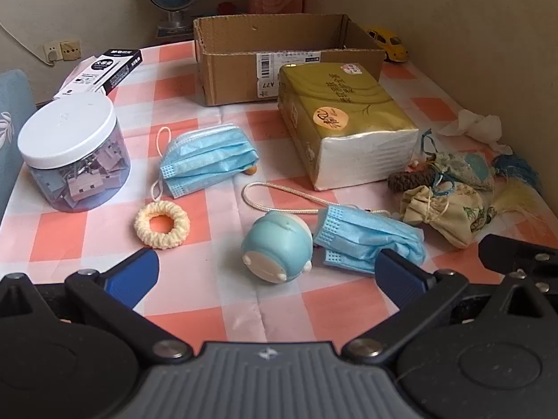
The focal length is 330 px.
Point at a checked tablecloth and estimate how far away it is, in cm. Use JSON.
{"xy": [191, 306], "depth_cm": 21.1}
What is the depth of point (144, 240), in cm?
24.1
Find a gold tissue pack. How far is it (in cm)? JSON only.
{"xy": [345, 121], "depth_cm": 26.7}
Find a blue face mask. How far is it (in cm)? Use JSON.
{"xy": [205, 161], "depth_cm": 27.3}
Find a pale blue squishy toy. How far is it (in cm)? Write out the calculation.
Position in the image: (277, 245)
Edges: (246, 266), (309, 228)
Apparent size = √((309 - 246)² + (266 - 228)²) = 74 px
Real size ≈ 4.8 cm
Depth = focal length · real size / apparent size = 330 · 4.8 / 74 = 21.4 cm
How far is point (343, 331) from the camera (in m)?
0.197
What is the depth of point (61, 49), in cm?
114.5
